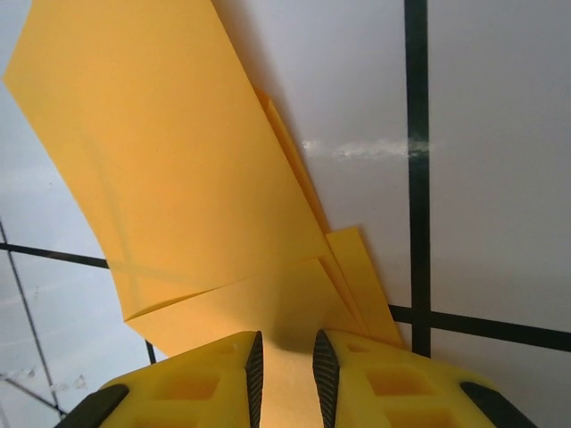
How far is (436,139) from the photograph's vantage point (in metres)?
0.066

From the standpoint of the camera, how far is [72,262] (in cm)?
14.8

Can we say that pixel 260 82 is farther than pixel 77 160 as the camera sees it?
No

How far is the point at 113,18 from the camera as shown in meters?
0.097

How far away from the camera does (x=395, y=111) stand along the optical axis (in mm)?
68

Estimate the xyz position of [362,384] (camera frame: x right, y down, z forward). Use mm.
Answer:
(14, 30, 63)

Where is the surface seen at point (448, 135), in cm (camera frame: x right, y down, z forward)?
(3.0, -1.5, 6.5)

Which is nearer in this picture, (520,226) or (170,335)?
(520,226)

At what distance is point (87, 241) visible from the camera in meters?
0.137

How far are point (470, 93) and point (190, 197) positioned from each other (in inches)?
2.91

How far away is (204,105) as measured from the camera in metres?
0.090

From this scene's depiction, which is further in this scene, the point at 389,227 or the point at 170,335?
the point at 170,335

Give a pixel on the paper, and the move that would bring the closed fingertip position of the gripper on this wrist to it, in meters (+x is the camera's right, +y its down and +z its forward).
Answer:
(179, 160), offset (-0.032, -0.051, 0.007)

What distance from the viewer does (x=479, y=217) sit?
0.216 feet

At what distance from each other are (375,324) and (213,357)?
3.7cm

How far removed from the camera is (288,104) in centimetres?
7.9

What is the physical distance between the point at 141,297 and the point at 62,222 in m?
0.050

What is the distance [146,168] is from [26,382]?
7.91 inches
